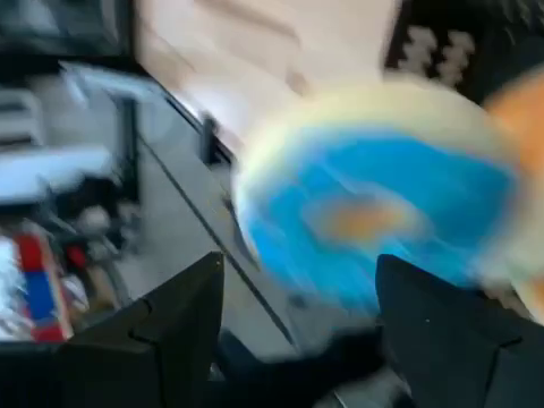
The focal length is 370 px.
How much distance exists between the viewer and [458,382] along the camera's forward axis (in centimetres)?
6.8

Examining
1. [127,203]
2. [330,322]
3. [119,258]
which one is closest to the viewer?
[127,203]

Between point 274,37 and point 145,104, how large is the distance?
0.36 m

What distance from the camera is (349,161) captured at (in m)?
0.11

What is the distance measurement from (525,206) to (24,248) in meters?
3.86

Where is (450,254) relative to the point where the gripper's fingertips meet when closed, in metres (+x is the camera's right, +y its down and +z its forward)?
(0.048, -0.003, 0.010)

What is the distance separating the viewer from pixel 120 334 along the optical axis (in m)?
0.06

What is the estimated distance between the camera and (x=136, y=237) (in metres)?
4.11

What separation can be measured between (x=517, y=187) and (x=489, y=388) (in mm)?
70

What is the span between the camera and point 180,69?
461 millimetres

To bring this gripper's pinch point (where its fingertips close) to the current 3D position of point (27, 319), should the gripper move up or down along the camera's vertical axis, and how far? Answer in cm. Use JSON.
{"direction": "down", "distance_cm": 89.0}

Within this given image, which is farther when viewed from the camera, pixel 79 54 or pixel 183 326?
pixel 79 54

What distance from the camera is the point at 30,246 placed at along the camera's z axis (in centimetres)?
323.8

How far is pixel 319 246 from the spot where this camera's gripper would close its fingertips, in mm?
18

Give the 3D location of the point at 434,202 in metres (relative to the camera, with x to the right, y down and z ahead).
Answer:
(0.049, -0.001, 0.110)

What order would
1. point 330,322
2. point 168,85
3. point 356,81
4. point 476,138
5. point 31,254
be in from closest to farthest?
1. point 476,138
2. point 356,81
3. point 168,85
4. point 330,322
5. point 31,254

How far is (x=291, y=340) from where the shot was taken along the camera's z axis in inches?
74.82

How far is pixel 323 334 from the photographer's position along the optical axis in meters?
1.67

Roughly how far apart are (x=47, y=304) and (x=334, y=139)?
349.2cm

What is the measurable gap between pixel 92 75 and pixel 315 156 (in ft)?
1.73

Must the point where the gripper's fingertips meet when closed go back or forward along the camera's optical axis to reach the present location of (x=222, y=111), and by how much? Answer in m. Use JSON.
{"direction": "forward", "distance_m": 0.289}

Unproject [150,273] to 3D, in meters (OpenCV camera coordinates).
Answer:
(-1.328, 0.759, 3.981)

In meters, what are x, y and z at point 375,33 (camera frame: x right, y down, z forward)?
(0.063, -0.104, 0.226)

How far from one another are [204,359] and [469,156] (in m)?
0.09

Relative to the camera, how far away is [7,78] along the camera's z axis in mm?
494

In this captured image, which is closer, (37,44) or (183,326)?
(183,326)
